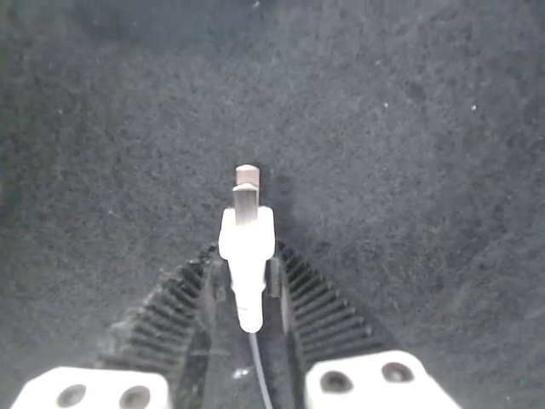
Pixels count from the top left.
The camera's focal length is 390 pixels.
### The point at x=428, y=362 or the point at x=51, y=71: which one is farther away from the camera?
the point at x=428, y=362

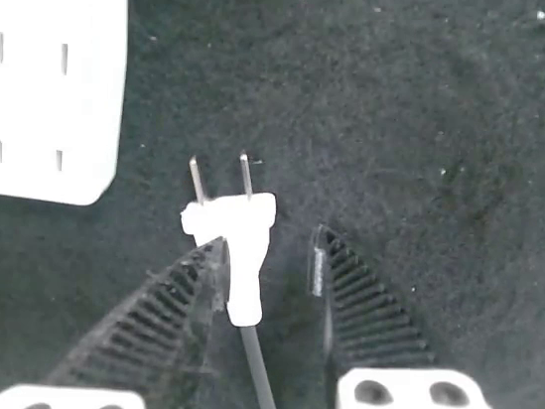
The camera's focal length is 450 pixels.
### The point at x=523, y=120 or the point at x=61, y=146: which one is farther away from the camera?
the point at x=523, y=120

